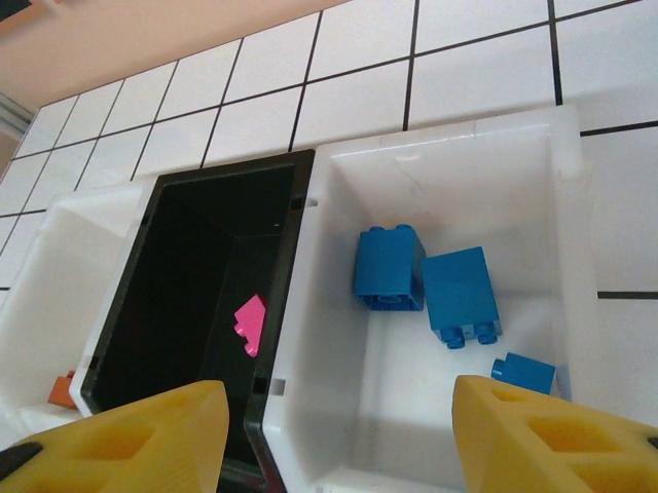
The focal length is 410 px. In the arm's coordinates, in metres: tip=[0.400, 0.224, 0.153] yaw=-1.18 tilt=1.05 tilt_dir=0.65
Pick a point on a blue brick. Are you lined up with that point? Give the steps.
Blue brick: at (524, 372)
Spot straight below the gripper: (453, 444)
Error right in the picture ≈ 0.040 m
Error up in the picture ≈ 0.024 m
Picture right, in the arm's axes = (cos(yaw), sin(yaw)) = (cos(-1.18), sin(-1.18)) = (0.381, -0.925)
Picture up, in the arm's axes = (-sin(yaw), cos(yaw)) = (0.925, 0.381)
Move = error right · picture right + error up · picture up = 0.040 · (0.381, -0.925) + 0.024 · (0.925, 0.381) = (0.037, -0.028) m
Target = tip + move = (0.400, 0.224) + (0.037, -0.028) = (0.437, 0.196) m
Distance to move = √(0.037² + (-0.028)²) = 0.046 m
Lined up (within 0.02 m)? 0.046 ≥ 0.02, so no
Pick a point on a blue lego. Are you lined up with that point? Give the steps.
Blue lego: at (389, 256)
Spot straight below the gripper: (453, 444)
Error right in the picture ≈ -0.013 m
Error up in the picture ≈ 0.092 m
Picture right, in the arm's axes = (cos(yaw), sin(yaw)) = (cos(-1.18), sin(-1.18)) = (0.381, -0.925)
Picture up, in the arm's axes = (-sin(yaw), cos(yaw)) = (0.925, 0.381)
Move = error right · picture right + error up · picture up = -0.013 · (0.381, -0.925) + 0.092 · (0.925, 0.381) = (0.080, 0.047) m
Target = tip + move = (0.400, 0.224) + (0.080, 0.047) = (0.480, 0.271) m
Distance to move = √(0.080² + 0.047²) = 0.093 m
Lined up (within 0.02 m)? 0.093 ≥ 0.02, so no
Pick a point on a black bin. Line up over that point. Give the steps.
Black bin: at (216, 241)
Spot straight below the gripper: (453, 444)
Error right in the picture ≈ -0.144 m
Error up in the picture ≈ 0.142 m
Picture right, in the arm's axes = (cos(yaw), sin(yaw)) = (cos(-1.18), sin(-1.18)) = (0.381, -0.925)
Picture up, in the arm's axes = (-sin(yaw), cos(yaw)) = (0.925, 0.381)
Move = error right · picture right + error up · picture up = -0.144 · (0.381, -0.925) + 0.142 · (0.925, 0.381) = (0.076, 0.187) m
Target = tip + move = (0.400, 0.224) + (0.076, 0.187) = (0.476, 0.411) m
Distance to move = √(0.076² + 0.187²) = 0.202 m
Lined up already (within 0.02 m)? 0.202 ≥ 0.02, so no
